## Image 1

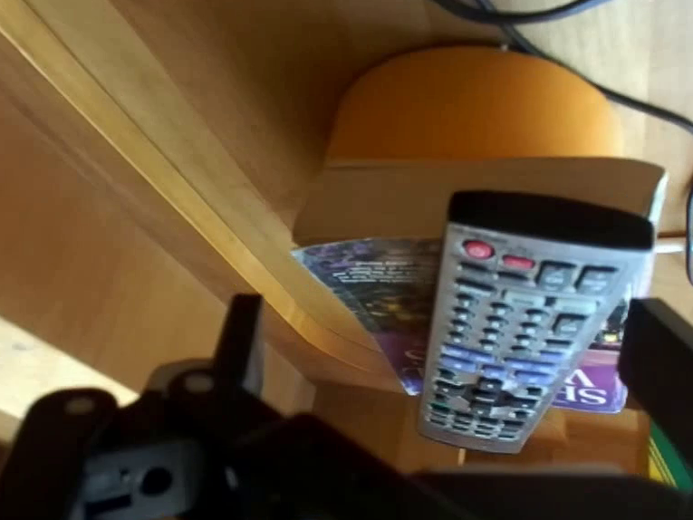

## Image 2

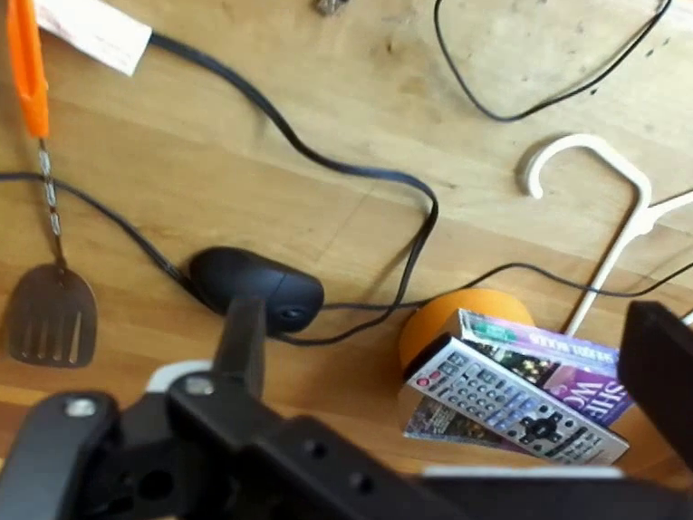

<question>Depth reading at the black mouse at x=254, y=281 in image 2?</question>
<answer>0.497 meters.</answer>
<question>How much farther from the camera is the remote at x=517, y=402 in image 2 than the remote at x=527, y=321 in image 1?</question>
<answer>0.287 meters.</answer>
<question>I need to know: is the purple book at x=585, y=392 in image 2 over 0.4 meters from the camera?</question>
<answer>Yes.</answer>
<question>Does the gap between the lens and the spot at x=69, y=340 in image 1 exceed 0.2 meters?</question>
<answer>Yes.</answer>
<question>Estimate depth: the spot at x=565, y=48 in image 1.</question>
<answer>0.231 meters.</answer>
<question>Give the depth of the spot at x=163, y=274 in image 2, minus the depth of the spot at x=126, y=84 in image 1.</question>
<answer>0.217 meters.</answer>
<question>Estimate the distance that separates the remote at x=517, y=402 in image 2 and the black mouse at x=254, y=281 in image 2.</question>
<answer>0.214 meters.</answer>
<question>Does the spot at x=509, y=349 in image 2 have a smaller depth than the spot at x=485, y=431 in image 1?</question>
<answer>No.</answer>
